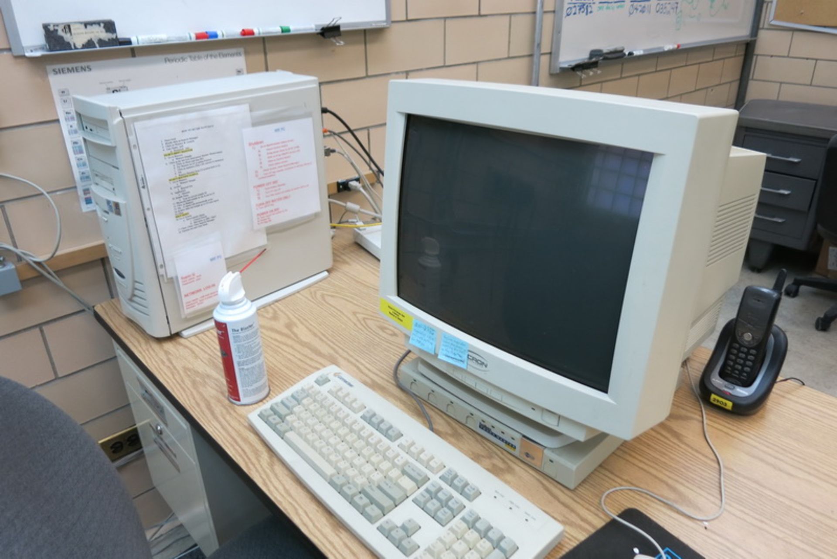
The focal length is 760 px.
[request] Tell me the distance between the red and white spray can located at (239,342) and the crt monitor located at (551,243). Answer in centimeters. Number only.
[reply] 48.0
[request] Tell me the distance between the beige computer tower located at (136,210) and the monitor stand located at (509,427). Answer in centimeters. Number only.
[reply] 68.4
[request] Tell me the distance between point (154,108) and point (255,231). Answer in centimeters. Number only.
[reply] 29.0
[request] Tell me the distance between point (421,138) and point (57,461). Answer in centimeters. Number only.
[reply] 62.7
